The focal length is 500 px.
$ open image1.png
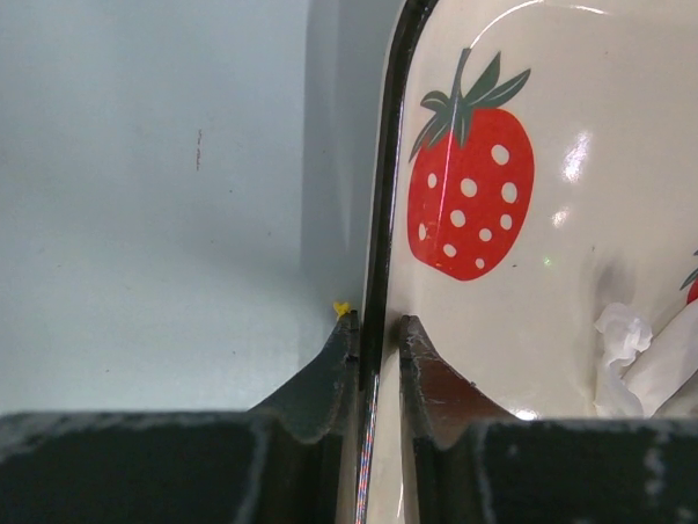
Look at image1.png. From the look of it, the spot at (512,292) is 16 centimeters from the camera.
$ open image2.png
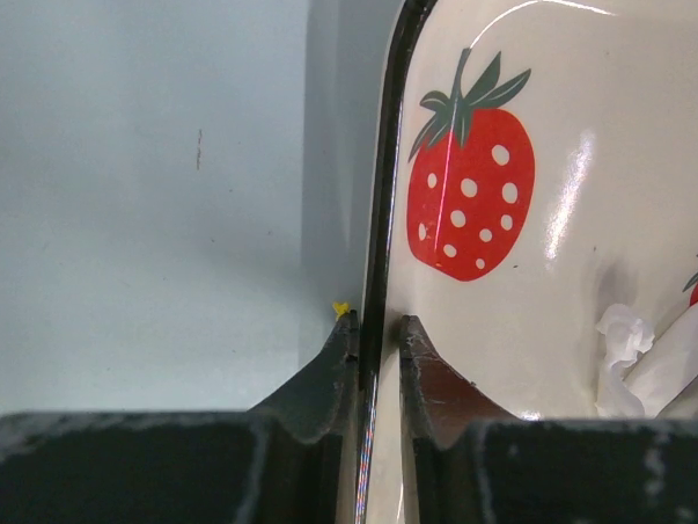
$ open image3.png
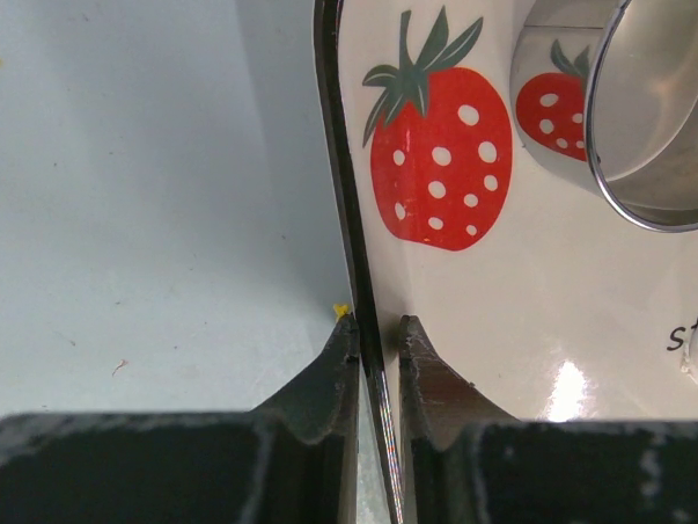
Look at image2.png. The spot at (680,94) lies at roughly 14 centimeters from the camera.
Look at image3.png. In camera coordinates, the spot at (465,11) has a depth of 12 centimeters.
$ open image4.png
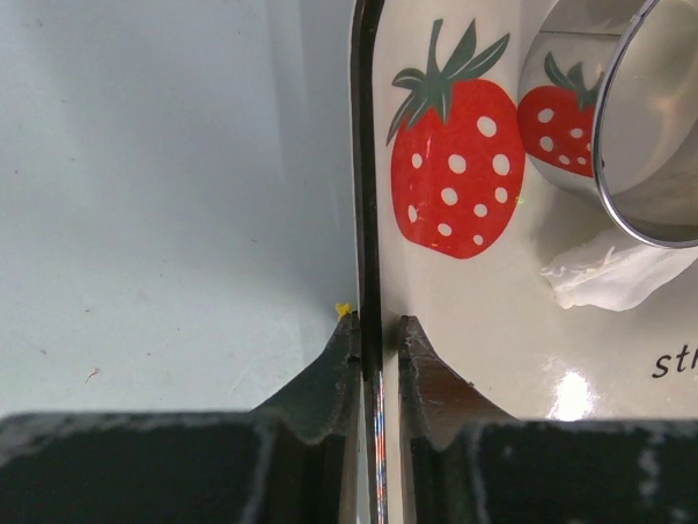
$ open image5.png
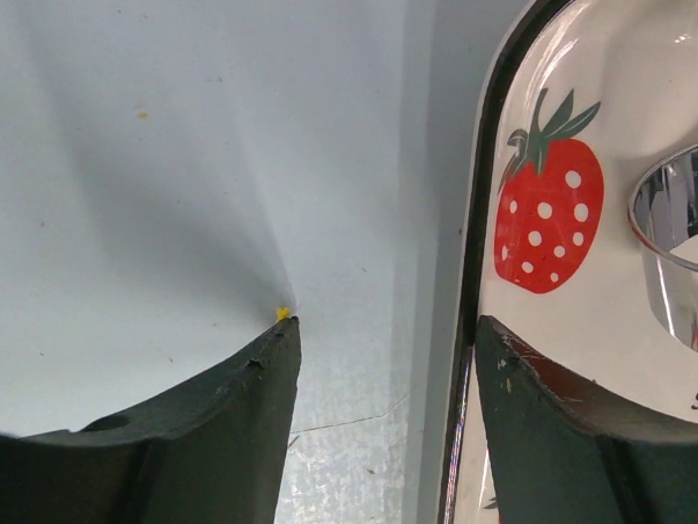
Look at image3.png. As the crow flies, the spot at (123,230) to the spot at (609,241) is 14 centimeters.
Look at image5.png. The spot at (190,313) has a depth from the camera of 15 centimeters.
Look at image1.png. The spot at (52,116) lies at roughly 11 centimeters from the camera.
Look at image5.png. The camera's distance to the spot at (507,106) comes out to 13 centimeters.
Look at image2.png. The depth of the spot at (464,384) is 9 centimeters.
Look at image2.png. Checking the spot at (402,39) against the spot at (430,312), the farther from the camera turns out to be the spot at (430,312).
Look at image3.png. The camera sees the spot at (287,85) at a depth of 12 centimeters.
